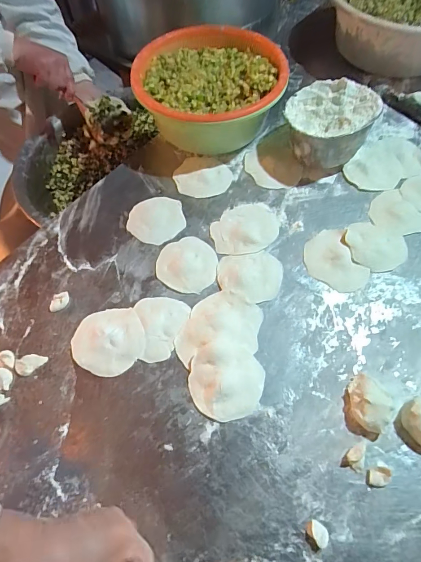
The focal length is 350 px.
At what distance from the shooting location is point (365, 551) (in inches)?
14.81

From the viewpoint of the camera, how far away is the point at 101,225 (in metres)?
0.611

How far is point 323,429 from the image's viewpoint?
43.6 cm

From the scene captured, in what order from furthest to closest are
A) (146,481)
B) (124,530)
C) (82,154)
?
(82,154) > (146,481) > (124,530)

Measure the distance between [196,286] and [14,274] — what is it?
29.8 centimetres

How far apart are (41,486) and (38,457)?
0.034 metres

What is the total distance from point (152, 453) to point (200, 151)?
1.699ft

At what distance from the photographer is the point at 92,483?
1.375 ft

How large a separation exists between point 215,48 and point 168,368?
0.623 meters

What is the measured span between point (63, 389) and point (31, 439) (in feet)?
0.220

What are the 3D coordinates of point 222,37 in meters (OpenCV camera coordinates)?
(0.024, -0.468, 0.677)

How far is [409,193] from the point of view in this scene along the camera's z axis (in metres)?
0.599

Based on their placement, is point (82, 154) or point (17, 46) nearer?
point (17, 46)

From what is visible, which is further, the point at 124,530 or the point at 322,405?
the point at 322,405

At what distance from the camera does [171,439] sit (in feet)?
1.439

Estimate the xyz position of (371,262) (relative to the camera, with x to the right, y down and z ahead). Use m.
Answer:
(0.247, -0.028, 0.539)

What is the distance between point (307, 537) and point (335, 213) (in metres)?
0.460

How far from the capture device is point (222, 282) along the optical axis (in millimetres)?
536

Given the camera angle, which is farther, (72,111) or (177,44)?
(72,111)

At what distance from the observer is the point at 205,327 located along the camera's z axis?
49.3 cm

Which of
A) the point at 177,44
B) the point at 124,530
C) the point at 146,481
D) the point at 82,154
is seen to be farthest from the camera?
the point at 82,154

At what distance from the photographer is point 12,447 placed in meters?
0.440

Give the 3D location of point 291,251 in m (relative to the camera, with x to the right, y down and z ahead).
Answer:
(0.130, -0.048, 0.563)
